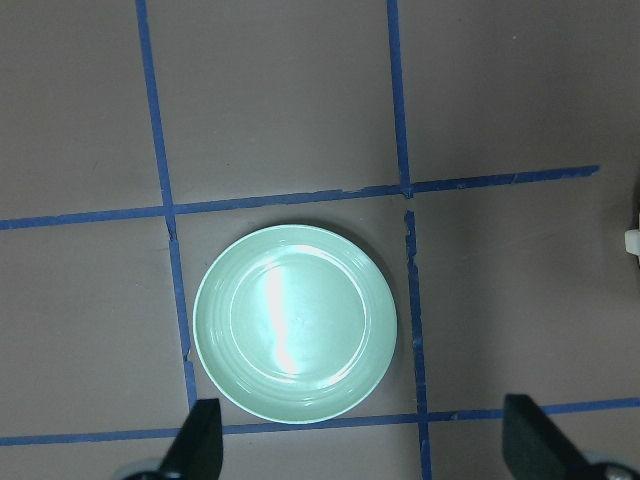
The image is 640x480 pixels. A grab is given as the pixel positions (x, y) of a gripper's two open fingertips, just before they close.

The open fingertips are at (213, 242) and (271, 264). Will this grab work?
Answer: No

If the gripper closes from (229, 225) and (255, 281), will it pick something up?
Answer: Yes

